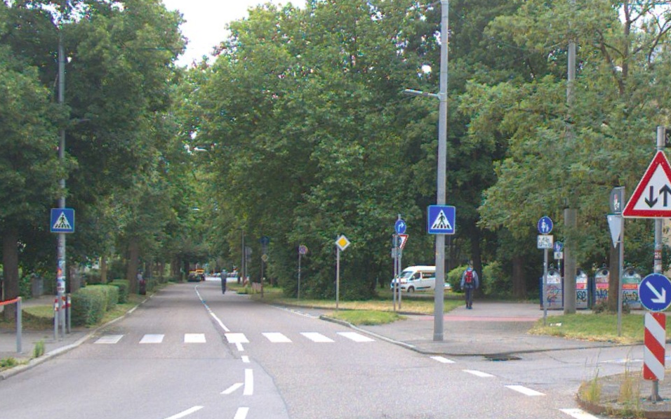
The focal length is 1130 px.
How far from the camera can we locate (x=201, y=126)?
62.6 meters

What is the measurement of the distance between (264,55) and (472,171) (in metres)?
12.8

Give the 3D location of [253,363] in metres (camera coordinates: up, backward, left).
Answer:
(-2.67, -20.84, 1.48)

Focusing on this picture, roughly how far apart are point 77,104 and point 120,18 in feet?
8.75

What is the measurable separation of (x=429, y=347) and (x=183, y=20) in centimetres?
1250

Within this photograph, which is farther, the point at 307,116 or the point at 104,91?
the point at 307,116

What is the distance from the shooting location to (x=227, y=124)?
62348mm

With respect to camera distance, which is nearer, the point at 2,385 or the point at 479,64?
the point at 2,385

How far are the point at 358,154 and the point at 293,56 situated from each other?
8582 millimetres

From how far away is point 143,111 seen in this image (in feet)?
102

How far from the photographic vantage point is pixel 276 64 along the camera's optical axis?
6185cm

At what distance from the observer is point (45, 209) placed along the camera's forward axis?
97.4 feet

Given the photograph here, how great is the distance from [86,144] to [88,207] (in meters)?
3.19

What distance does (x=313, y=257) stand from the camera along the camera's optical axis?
61547 millimetres

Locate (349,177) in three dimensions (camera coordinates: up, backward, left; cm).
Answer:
(164, -6108, -79)

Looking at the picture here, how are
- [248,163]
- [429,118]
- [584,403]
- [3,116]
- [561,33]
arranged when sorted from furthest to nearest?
[248,163] → [429,118] → [561,33] → [3,116] → [584,403]

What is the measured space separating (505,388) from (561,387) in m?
0.82

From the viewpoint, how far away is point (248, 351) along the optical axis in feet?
78.1

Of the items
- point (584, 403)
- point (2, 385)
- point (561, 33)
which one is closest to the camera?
point (584, 403)

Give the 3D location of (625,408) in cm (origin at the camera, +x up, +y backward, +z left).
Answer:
(-209, -1220, -319)

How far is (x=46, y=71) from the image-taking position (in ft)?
107

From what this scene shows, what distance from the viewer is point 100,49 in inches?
1171

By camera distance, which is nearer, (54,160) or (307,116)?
(54,160)
